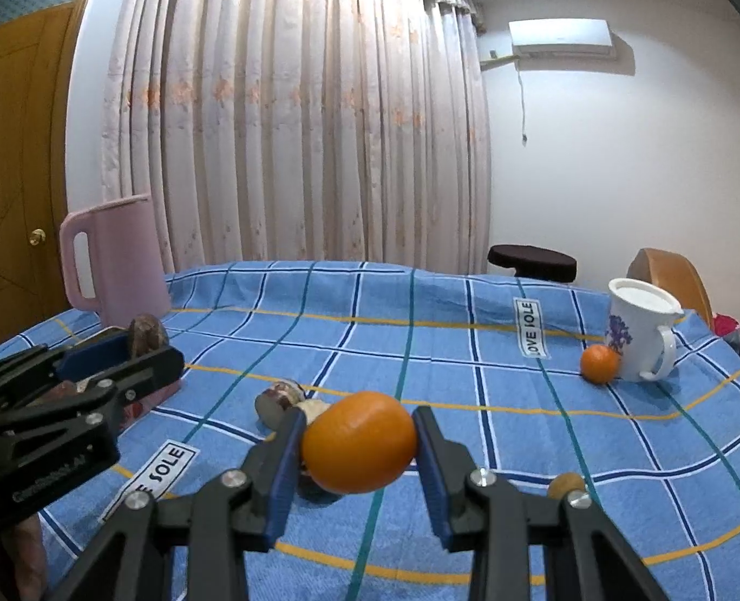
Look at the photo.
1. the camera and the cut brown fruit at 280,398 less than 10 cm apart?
No.
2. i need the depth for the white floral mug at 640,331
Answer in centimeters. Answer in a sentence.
The white floral mug at 640,331 is at a depth of 27 cm.
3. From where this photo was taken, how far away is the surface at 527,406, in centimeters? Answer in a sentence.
The camera sees the surface at 527,406 at a depth of 26 cm.
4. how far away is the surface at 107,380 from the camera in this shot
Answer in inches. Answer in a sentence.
In camera coordinates, the surface at 107,380 has a depth of 4 in.
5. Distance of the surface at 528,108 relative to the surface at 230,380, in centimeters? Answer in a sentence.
A straight line from the surface at 230,380 to the surface at 528,108 would be 274 cm long.
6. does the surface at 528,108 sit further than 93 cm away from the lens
Yes.
